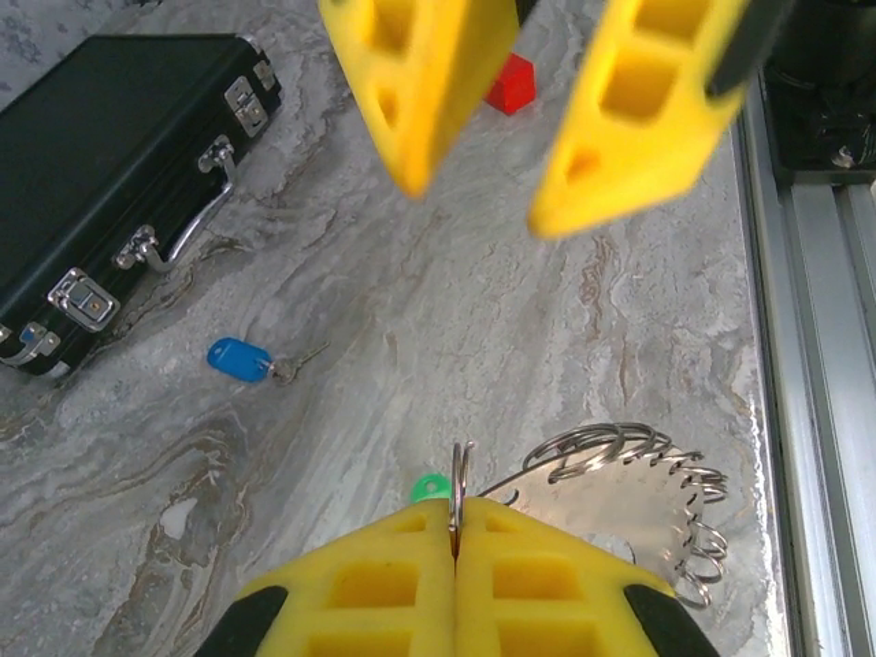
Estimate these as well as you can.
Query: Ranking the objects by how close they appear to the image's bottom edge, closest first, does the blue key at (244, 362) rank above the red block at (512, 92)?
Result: yes
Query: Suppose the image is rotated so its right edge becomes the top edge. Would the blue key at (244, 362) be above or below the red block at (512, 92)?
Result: below
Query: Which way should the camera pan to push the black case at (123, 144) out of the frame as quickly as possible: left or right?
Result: right
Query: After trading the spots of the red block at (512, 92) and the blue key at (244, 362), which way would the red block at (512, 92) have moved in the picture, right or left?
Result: left
